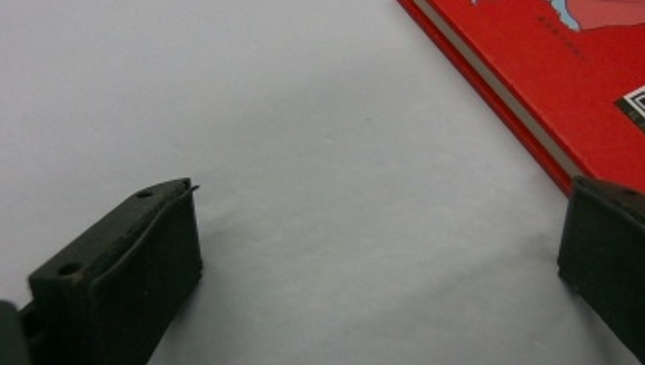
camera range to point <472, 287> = 3.7 inches
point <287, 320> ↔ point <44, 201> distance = 2.7 inches
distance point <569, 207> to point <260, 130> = 3.1 inches
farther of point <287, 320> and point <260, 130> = point <260, 130>
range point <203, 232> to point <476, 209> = 2.7 inches
